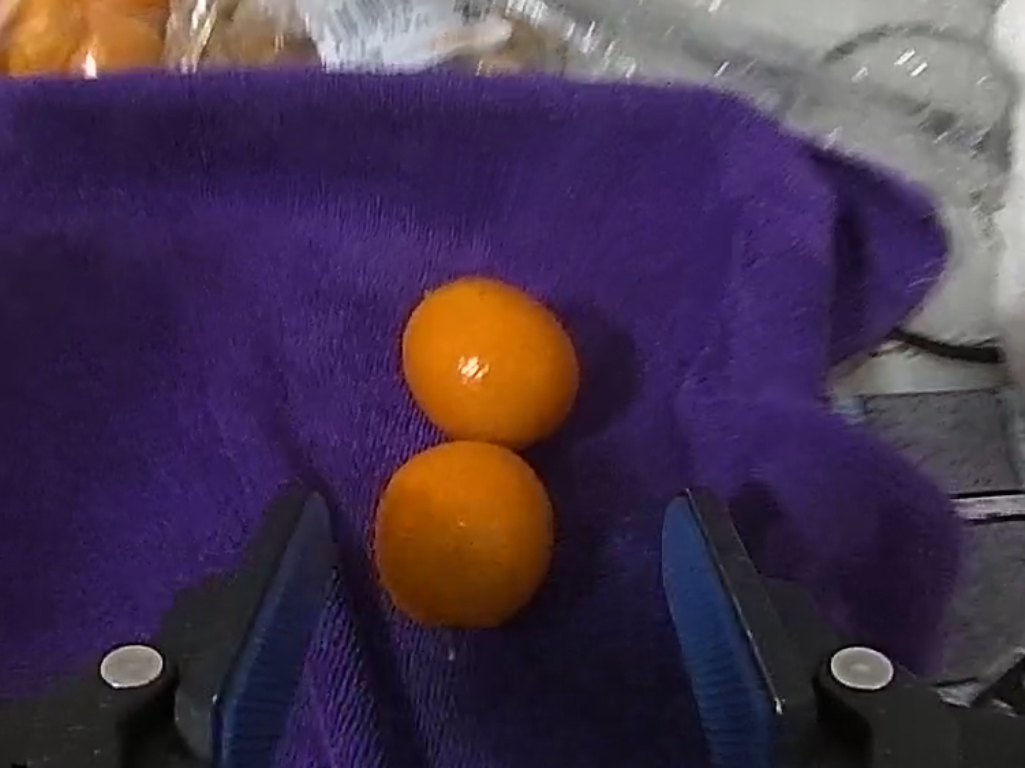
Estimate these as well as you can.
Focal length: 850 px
- Which way does the towel at 96,315 travel if it's shoved outward, away from the photo's middle, right or left?
- Left.
- From which side should air be blown at the towel at 96,315 to move it away from the photo's middle, left or right?
- Right.
